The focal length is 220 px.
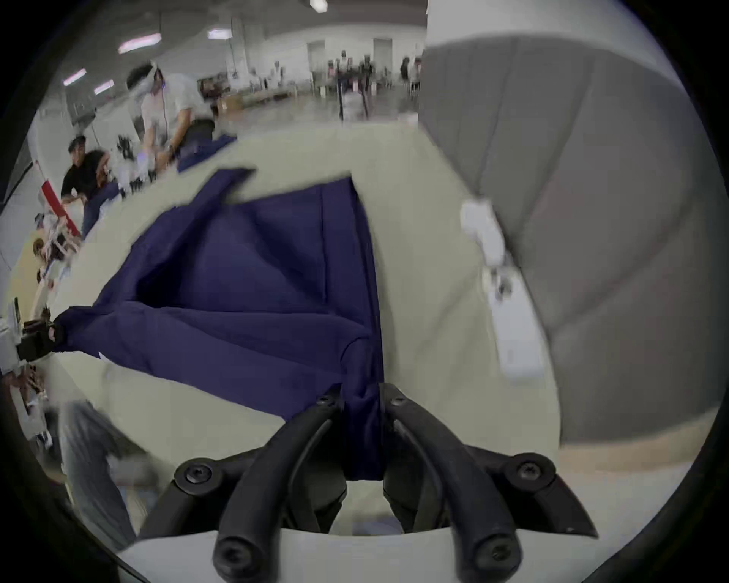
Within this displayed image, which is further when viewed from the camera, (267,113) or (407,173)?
(267,113)

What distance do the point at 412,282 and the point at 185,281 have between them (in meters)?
0.328

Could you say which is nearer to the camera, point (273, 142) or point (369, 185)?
point (369, 185)

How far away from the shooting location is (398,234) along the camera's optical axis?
32.1 cm

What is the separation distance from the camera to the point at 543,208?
0.674 feet

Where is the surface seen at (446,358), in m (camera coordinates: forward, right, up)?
(0.219, 0.089, -0.072)

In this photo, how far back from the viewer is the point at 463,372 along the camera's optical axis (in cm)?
20.9

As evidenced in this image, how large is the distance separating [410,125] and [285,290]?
2.708 feet

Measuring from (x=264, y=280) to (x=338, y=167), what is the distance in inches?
14.11

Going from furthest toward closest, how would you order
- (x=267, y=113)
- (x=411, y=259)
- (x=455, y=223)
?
(x=267, y=113) > (x=455, y=223) > (x=411, y=259)

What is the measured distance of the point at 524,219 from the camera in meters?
0.249

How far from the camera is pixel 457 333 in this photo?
0.769 ft

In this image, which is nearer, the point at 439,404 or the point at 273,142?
the point at 439,404

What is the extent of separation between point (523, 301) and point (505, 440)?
182 millimetres

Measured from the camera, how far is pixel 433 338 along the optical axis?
0.760ft

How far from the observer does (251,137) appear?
0.676 m

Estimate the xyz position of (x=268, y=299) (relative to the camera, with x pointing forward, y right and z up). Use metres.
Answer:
(0.227, -0.107, -0.008)

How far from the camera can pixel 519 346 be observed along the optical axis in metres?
0.216

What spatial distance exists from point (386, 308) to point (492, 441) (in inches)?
7.75

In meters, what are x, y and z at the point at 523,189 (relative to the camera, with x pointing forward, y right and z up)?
(0.235, 0.232, 0.149)

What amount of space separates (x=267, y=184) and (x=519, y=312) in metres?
0.538

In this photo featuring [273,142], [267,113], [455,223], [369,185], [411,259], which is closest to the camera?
[411,259]

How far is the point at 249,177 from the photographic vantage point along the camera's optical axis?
449mm
